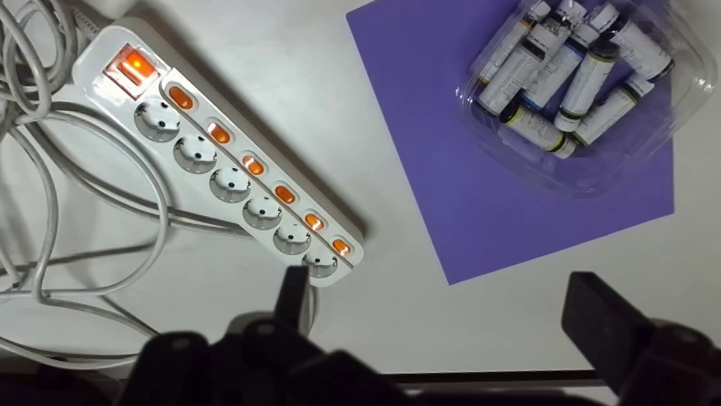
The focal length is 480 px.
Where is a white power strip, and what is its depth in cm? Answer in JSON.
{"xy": [236, 150], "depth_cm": 43.9}
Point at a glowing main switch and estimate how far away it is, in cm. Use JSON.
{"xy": [134, 68], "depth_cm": 39.5}
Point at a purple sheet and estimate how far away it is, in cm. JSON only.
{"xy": [440, 216], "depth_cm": 52.8}
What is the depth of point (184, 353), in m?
0.10
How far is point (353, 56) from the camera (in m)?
0.43
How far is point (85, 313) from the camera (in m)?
0.59
